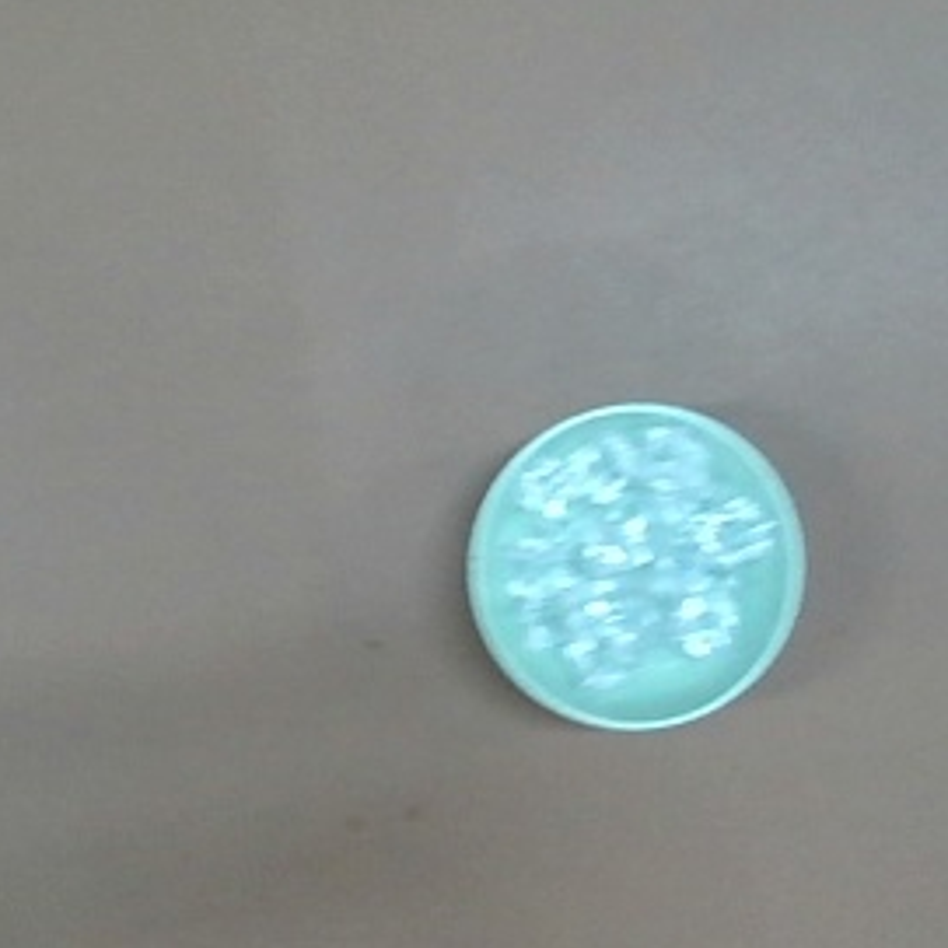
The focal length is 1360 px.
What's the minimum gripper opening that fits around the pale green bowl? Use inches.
5.4
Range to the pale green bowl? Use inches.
22.6
